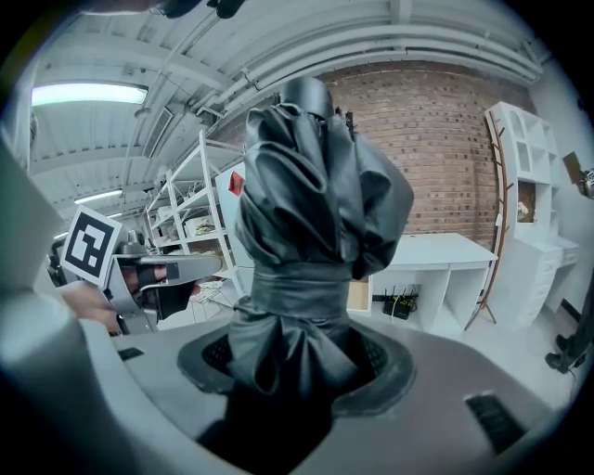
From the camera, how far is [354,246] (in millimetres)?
82

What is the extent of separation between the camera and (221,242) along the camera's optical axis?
1173mm

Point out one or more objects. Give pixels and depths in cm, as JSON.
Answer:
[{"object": "umbrella", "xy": [316, 205], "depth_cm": 7.4}]

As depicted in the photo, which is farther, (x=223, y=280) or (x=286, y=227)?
(x=223, y=280)

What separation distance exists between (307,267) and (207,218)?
1727mm

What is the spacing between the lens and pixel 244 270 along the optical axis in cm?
121.8

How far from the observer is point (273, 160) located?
72 millimetres

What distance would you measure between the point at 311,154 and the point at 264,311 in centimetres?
9.7

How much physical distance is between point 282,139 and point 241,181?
101.5 centimetres

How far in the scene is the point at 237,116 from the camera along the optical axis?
142.0cm

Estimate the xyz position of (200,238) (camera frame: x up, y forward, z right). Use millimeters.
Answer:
(27, 1305, -1011)

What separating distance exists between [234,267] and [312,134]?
136.0cm

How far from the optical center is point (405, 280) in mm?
1131

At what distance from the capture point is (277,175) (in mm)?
73

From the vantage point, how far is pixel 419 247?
824 millimetres

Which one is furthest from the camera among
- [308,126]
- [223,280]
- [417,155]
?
[223,280]

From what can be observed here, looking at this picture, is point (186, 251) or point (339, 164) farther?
point (186, 251)

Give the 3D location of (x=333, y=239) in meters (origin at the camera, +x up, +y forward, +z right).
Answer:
(0.001, 0.076, 0.021)
